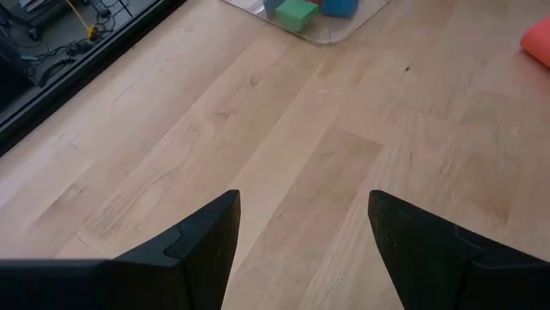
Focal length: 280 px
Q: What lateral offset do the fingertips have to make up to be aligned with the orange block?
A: right by 21.0 centimeters
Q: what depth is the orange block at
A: about 23.6 centimeters
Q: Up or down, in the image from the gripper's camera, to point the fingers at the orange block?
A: up
